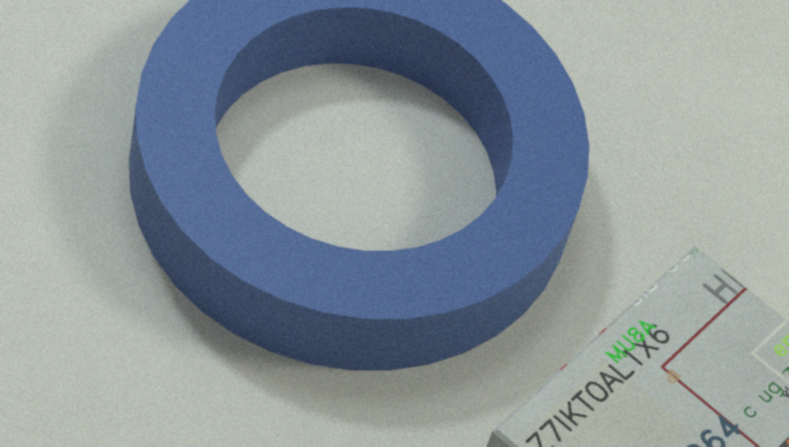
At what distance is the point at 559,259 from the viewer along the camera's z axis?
70.2 cm

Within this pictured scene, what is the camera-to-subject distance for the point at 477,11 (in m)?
0.718

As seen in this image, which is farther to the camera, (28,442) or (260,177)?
(260,177)

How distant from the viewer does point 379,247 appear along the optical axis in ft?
2.297

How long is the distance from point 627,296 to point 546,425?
16.7cm

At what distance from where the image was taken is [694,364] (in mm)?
554

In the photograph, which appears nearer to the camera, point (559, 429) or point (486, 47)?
point (559, 429)

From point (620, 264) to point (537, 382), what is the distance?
1.73 inches

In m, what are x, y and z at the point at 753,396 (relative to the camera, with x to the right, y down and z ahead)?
(0.072, 0.035, 0.552)

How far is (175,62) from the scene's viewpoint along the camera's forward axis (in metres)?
0.693

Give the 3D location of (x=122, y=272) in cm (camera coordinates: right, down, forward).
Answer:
(-6.8, 1.2, 68.4)

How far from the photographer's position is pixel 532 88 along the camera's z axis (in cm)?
70.6

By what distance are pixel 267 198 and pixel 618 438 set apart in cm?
18.6

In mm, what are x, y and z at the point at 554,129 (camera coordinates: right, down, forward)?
(41, -24, 700)

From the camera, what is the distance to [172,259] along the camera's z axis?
67.8 centimetres

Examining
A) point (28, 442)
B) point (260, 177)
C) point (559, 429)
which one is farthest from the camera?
point (260, 177)

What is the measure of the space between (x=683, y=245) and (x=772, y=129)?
0.049 meters

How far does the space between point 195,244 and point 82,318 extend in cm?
3.6

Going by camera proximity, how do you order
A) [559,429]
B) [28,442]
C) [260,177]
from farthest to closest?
[260,177], [28,442], [559,429]

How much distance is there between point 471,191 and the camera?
0.715m

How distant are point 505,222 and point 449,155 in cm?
4.5

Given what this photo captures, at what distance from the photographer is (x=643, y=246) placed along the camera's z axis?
28.07 inches

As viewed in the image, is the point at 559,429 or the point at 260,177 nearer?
the point at 559,429
